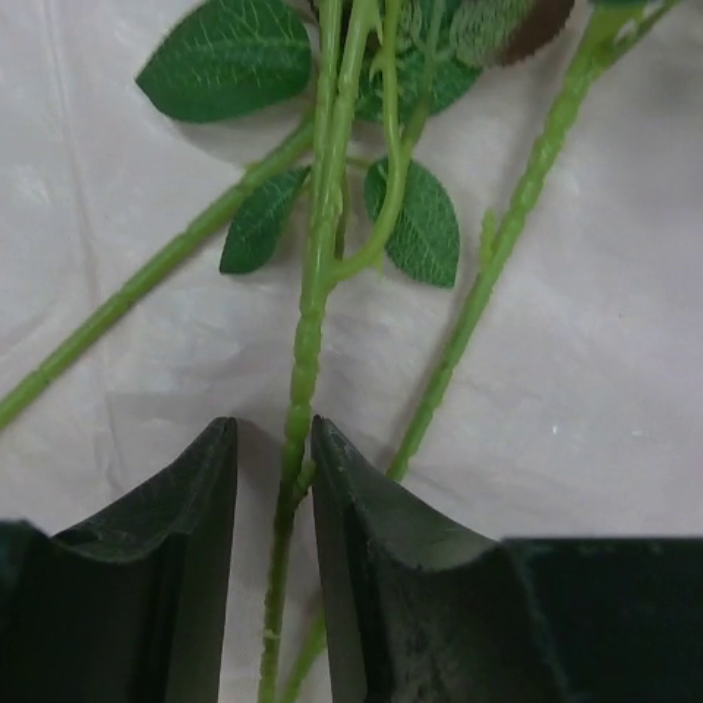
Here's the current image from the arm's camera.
<question>Relative to the green stem near <216, 216>, is the camera's pointing error a rightward one?</question>
<answer>Yes.</answer>
<question>Pushing the leafy rose stem near <593, 57> from its left side in the image, would it travel toward the edge or the middle of the photo?</question>
<answer>The edge.</answer>
<question>From the camera's view, which side of the leafy rose stem near <593, 57> faces away from the green stem near <216, 216>, left or right, so a sideways reach there won't hit the green stem near <216, 216>?</question>
<answer>Right.</answer>
